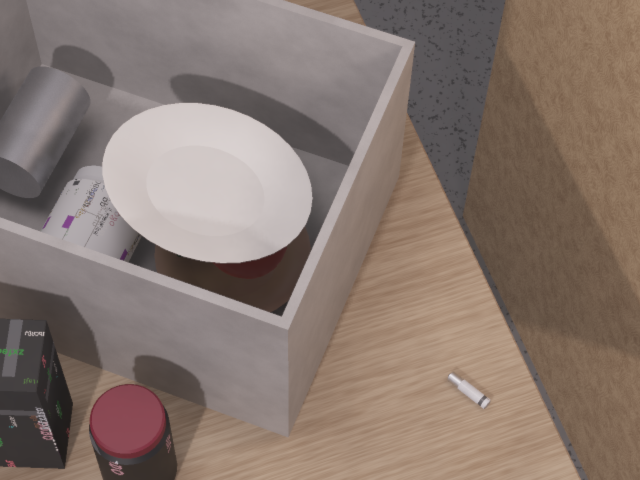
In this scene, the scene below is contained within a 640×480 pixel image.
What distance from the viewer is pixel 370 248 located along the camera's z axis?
4.697 ft

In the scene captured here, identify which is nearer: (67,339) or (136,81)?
(67,339)

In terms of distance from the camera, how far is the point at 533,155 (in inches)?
76.29

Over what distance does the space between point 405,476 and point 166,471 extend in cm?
21.5

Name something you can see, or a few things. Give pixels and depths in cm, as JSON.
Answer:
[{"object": "mug", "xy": [39, 129], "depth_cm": 137.5}, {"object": "jar", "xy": [132, 435], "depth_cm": 120.3}]

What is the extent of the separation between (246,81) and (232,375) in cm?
31.0

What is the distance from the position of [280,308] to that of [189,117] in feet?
0.66

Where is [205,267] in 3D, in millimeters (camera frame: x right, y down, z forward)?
(-110, 26, 1410)

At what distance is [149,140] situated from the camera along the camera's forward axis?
132.0 cm

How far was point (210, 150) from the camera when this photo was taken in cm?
134.1

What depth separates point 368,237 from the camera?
1406 mm

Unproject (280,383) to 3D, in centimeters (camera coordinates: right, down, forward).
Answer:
(-3.3, 12.0, 123.6)

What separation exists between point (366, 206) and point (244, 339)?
20.5 cm

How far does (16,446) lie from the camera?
4.166 feet

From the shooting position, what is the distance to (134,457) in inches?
47.50

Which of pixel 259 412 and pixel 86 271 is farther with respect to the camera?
pixel 259 412

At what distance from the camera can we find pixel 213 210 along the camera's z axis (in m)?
1.29
